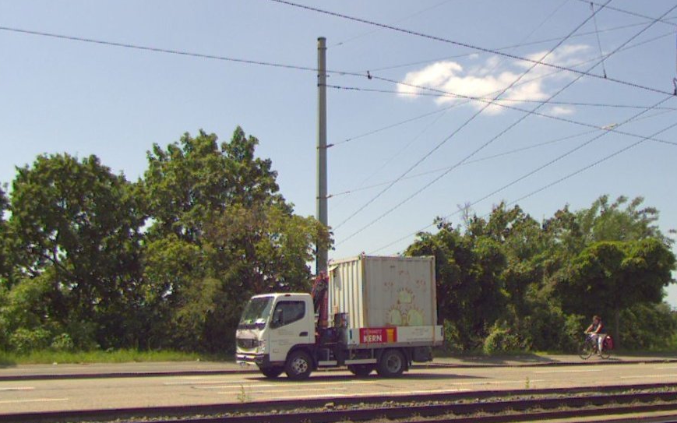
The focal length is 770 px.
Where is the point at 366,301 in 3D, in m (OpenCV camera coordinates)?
(0.79, 2.46, 21.85)

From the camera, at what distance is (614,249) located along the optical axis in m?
35.2

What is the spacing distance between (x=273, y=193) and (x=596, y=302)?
16.1m

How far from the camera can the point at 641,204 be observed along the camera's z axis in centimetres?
5597

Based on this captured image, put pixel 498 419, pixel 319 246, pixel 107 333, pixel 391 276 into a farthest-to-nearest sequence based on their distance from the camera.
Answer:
pixel 107 333 > pixel 319 246 > pixel 391 276 > pixel 498 419

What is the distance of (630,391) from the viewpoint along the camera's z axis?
14.9 metres

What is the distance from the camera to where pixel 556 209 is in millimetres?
35693

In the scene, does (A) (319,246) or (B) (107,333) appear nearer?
(A) (319,246)

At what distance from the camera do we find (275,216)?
2608 cm

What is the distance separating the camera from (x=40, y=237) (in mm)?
31126

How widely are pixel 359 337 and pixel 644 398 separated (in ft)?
29.1

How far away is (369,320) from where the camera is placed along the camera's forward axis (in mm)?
20802

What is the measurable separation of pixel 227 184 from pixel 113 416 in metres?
24.5

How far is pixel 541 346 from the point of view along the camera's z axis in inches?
1302

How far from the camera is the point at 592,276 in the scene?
1390 inches

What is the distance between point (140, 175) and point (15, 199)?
16.4 ft

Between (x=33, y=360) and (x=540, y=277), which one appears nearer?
(x=33, y=360)

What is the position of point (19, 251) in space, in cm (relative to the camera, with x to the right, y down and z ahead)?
(-1135, 135, 2715)

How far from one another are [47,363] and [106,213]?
309 inches

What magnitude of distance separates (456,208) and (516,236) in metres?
5.56

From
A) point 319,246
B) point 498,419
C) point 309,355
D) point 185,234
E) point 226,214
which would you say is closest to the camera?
point 498,419

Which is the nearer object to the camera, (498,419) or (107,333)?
(498,419)

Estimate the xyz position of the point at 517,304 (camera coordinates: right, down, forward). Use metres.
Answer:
(8.32, 4.17, 35.46)
